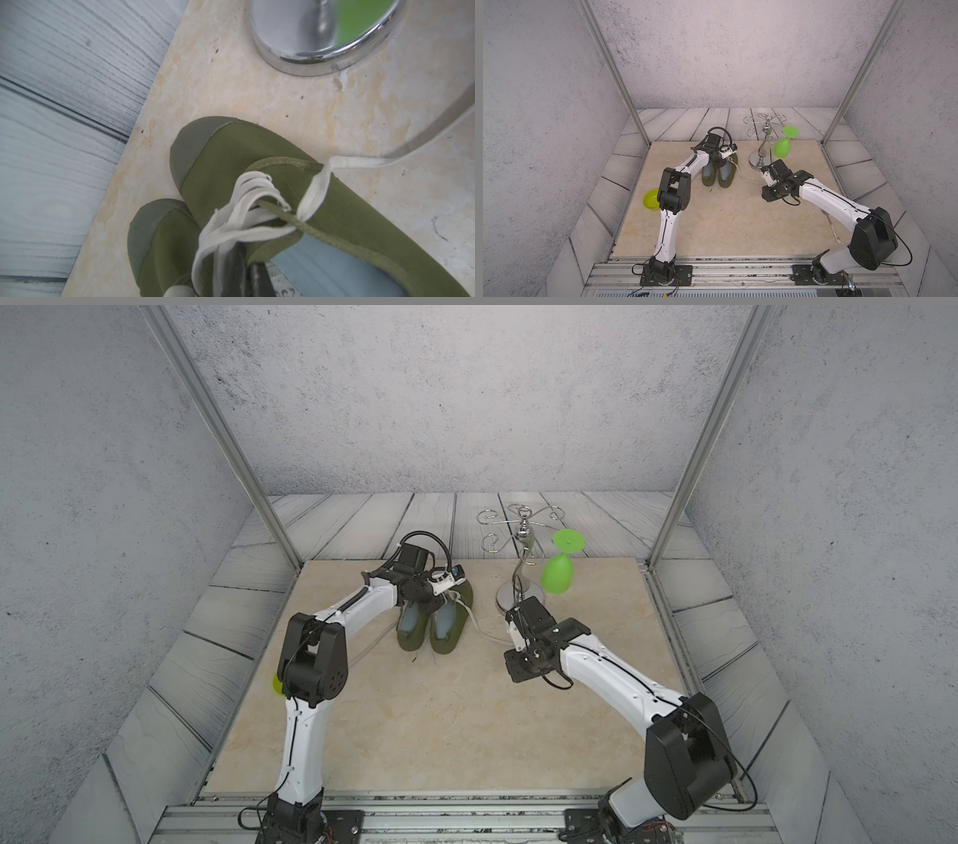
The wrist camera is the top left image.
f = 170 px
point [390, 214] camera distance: 13 cm
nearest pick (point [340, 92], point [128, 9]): point [340, 92]
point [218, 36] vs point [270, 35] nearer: point [270, 35]
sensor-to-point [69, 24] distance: 17 cm
